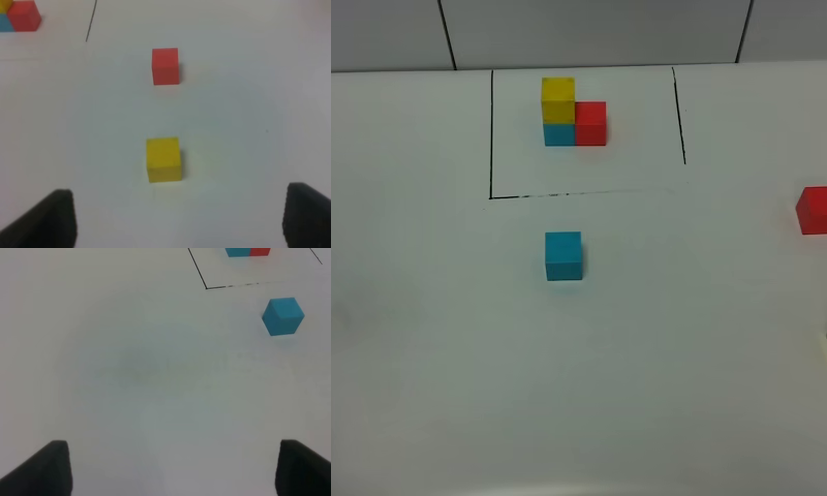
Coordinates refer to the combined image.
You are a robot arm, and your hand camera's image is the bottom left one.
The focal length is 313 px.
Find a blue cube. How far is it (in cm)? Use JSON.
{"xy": [282, 316], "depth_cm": 44.4}
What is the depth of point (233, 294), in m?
0.512
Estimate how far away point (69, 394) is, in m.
0.376
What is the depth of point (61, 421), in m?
0.355
